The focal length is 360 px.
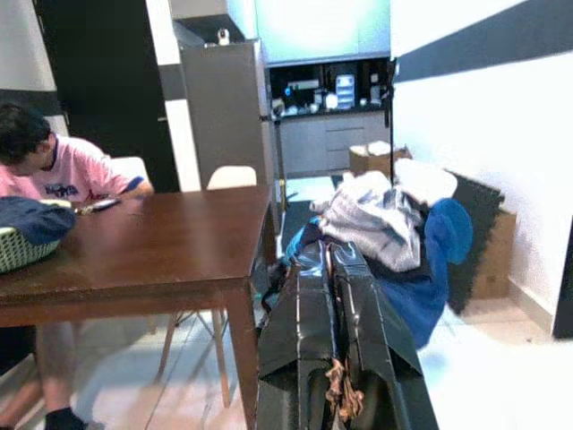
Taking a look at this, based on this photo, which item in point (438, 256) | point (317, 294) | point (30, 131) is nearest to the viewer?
point (317, 294)

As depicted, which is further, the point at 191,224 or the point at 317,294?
the point at 191,224

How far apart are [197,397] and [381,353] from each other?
1.341 meters

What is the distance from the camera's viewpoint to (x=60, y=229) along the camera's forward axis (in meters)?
0.734

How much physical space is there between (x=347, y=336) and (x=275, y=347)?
0.046ft

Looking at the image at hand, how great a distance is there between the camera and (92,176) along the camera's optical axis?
129.4 centimetres

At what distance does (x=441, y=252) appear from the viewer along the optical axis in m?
0.604

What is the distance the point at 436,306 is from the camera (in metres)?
0.603

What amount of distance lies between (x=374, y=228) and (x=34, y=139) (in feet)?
3.770

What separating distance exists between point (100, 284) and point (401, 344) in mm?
642

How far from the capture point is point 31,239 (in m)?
0.677

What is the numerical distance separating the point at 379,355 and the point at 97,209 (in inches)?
48.50

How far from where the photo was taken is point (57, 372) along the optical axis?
3.740 ft

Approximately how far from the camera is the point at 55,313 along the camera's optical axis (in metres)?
0.597

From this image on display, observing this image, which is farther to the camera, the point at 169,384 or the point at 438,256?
the point at 169,384

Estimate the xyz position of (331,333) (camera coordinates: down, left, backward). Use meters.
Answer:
(0.024, -0.008, -0.069)

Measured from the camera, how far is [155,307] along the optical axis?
1.949 feet

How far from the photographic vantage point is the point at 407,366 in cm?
6.6

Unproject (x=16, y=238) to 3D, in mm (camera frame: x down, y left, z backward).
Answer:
(53, 500, -654)

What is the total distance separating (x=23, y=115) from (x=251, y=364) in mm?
1087

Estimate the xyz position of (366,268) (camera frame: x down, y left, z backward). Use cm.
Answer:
(1.4, -1.9, -8.8)

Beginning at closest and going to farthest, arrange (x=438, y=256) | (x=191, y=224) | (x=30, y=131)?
(x=438, y=256)
(x=191, y=224)
(x=30, y=131)

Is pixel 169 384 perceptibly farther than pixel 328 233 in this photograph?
Yes
